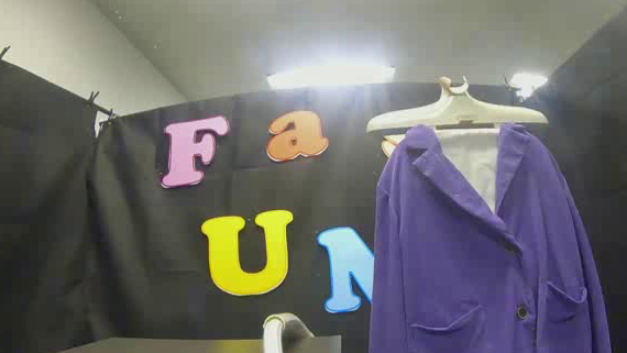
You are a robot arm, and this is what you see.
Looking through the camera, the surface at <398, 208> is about 58.1 centimetres away.
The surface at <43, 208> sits 96.2 centimetres from the camera.
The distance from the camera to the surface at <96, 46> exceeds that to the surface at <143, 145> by 23.6 centimetres.
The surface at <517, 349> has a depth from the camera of 44.4 centimetres.
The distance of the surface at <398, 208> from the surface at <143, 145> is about 106.9 centimetres.
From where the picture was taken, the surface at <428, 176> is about 57.4 centimetres away.
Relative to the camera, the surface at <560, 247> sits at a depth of 47.0 centimetres.
